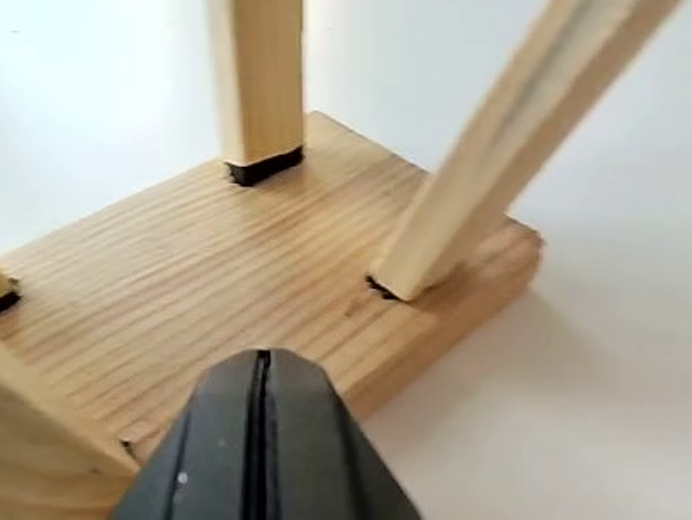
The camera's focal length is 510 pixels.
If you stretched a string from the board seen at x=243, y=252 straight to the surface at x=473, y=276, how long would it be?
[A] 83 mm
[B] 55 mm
A
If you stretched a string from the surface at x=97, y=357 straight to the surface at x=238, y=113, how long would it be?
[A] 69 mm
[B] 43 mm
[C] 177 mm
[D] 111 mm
D
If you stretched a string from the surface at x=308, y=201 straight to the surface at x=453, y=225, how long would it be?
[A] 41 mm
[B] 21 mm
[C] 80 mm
C
